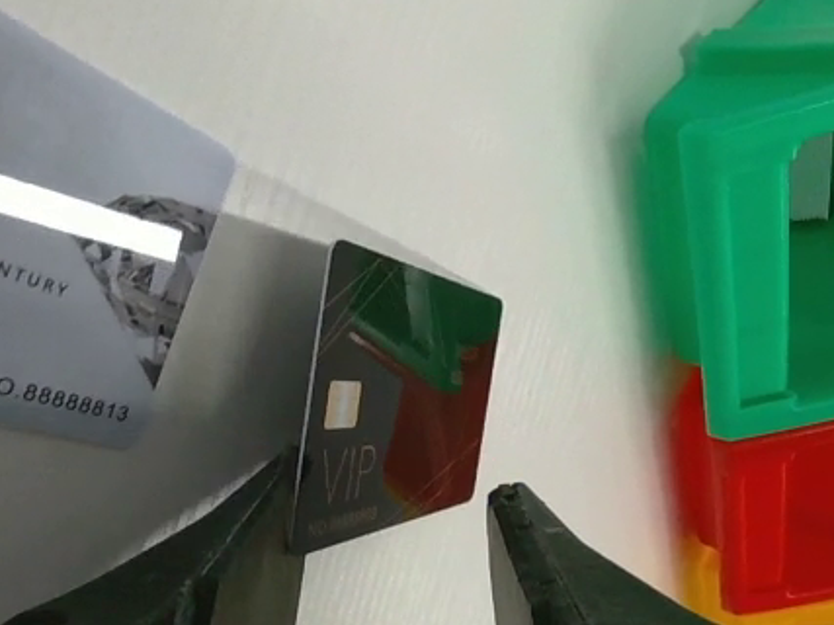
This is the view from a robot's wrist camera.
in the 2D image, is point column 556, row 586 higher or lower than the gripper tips lower
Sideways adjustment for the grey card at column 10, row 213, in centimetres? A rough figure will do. 5 left
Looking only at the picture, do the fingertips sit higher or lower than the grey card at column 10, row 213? lower
